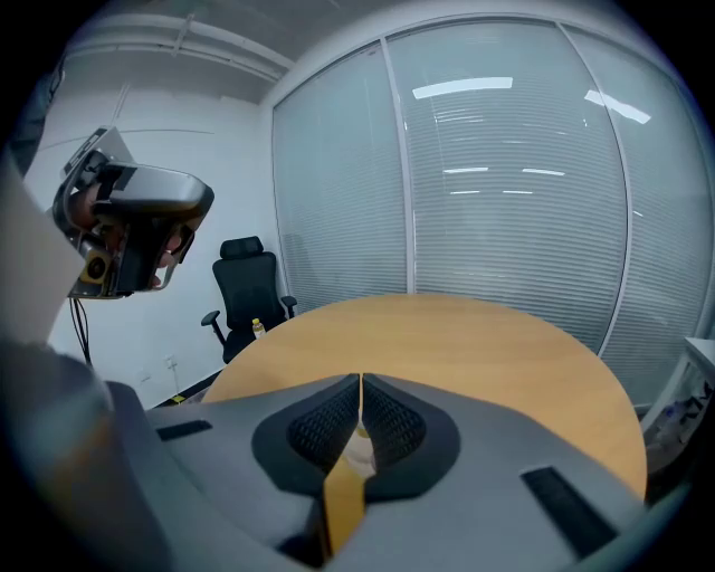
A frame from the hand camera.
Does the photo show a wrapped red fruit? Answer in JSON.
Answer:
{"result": false}
Tell me the distance between the table at (x=468, y=334) and pixel (x=345, y=259). In centimeters, please. Roughly is fine. Answer in JSON.
Answer:
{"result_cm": 79}
pixel (x=400, y=355) vs pixel (x=457, y=307), which is further away
Answer in JSON.
Answer:
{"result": "pixel (x=457, y=307)"}
